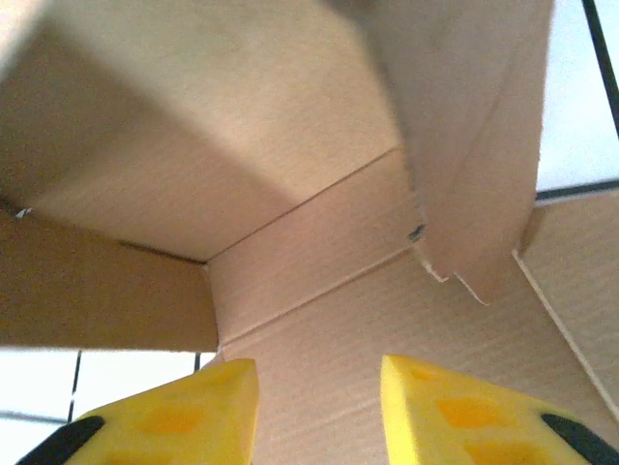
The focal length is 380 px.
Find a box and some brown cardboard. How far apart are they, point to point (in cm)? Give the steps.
Box: at (284, 242), depth ≈ 19.6 cm
Brown cardboard: at (52, 266), depth ≈ 13.0 cm
Difference across the image ≈ 7.6 cm
Depth difference = 19.6 - 13.0 = 6.6 cm
Straight-line distance = √(difference across the image² + depth difference²) = √(7.6² + 6.6²) = 10.1 cm
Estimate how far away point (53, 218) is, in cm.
13.6
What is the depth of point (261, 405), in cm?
18.0
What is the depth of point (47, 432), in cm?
24.2
